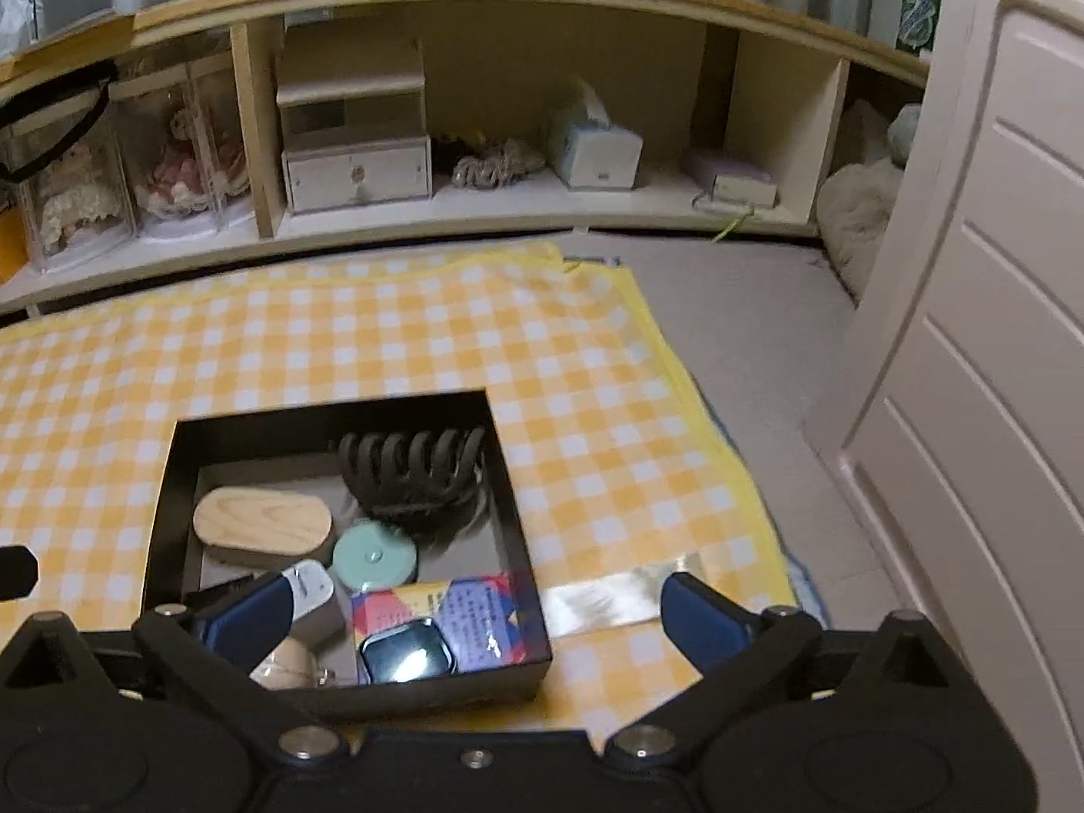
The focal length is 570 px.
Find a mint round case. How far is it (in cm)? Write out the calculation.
Location: (374, 556)
Opposite edges: (331, 562), (415, 546)
Size in pixels = √((415 - 331)² + (562 - 546)²) = 86 px
True size ≈ 5.1 cm
Depth = focal length · true size / size in pixels = 570 · 5.1 / 86 = 33.8 cm
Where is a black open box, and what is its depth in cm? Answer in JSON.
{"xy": [158, 518], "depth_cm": 29.0}
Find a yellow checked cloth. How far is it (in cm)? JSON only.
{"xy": [47, 441], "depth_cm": 38.4}
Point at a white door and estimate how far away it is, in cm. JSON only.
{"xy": [969, 364], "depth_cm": 26.2}
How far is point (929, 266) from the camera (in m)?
0.288
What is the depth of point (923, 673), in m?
0.065
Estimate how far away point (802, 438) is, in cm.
45.3
